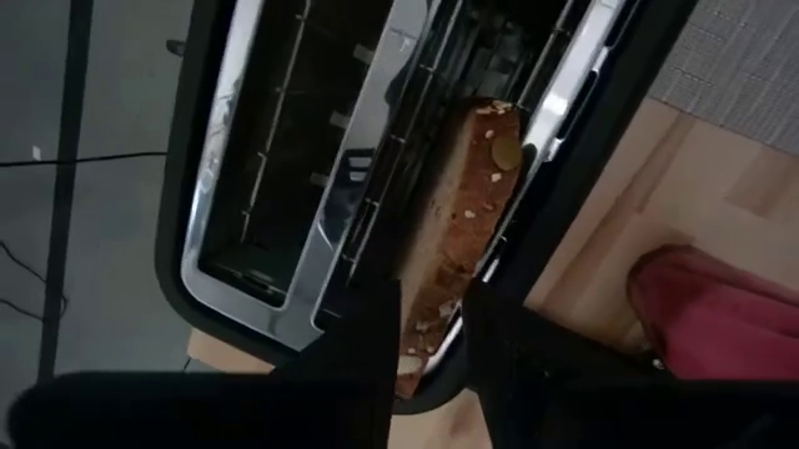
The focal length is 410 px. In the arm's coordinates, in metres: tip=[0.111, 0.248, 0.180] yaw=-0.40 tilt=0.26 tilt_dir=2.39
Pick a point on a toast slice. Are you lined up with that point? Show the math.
Toast slice: at (468, 212)
Going straight down, the gripper lands at: (439, 298)
Gap right in the image ≈ 0.008 m
Gap up in the image ≈ 0.025 m
Image right, in the arm's axes = (cos(yaw), sin(yaw)) = (cos(-0.40), sin(-0.40)) = (0.921, -0.389)
Image up, in the arm's axes = (-sin(yaw), cos(yaw)) = (0.389, 0.921)
Move = gap right × image right + gap up × image up = 0.008 × (0.921, -0.389) + 0.025 × (0.389, 0.921) = (0.017, 0.020) m
Goal = tip + move = (0.111, 0.248) + (0.017, 0.020) = (0.128, 0.268) m
Length of the move = √(0.017² + 0.020²) = 0.026 m
Lined up (within 0.02 m)? 0.026 ≥ 0.02, so no
